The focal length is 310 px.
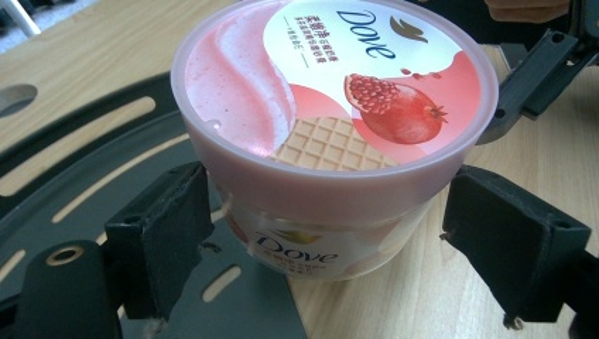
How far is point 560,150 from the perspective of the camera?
0.221 m

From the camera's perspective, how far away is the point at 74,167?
22.6cm

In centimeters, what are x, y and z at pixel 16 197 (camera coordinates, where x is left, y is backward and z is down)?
(19.1, -20.5, 1.8)

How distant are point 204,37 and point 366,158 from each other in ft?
0.193

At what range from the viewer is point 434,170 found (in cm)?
6.6

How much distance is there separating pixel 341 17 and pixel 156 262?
0.085 metres

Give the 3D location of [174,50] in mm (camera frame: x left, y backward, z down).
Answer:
(133, -324, -127)

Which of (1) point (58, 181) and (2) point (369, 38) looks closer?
(2) point (369, 38)

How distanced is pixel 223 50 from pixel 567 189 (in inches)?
9.23

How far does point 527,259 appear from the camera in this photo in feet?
0.210

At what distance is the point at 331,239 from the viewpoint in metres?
0.080

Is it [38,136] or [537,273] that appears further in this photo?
[38,136]

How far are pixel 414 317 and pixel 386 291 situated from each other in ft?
0.059

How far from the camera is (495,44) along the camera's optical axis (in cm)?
30.6

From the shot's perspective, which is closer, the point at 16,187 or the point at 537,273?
the point at 537,273

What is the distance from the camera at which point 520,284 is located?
6.6 cm

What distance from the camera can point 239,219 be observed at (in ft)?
0.296

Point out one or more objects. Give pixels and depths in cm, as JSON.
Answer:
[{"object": "overhanging lid", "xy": [339, 85], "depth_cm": 7.7}, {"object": "jar", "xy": [332, 120], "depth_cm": 7.1}]
